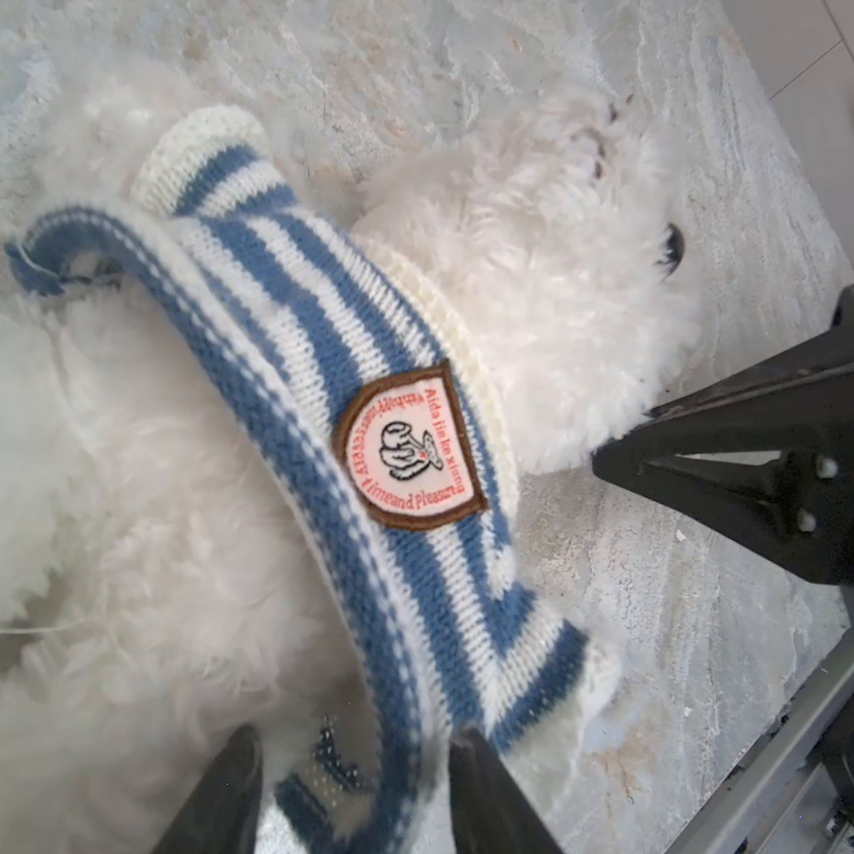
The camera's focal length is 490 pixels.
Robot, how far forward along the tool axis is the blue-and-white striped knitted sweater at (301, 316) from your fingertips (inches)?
Around 2 in to go.
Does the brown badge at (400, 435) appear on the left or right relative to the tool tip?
Right, I think.
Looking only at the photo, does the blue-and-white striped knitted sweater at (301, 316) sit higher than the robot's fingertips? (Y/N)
Y.
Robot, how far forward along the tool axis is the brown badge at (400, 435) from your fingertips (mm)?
35 mm.
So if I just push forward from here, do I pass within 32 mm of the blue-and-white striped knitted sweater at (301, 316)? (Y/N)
N
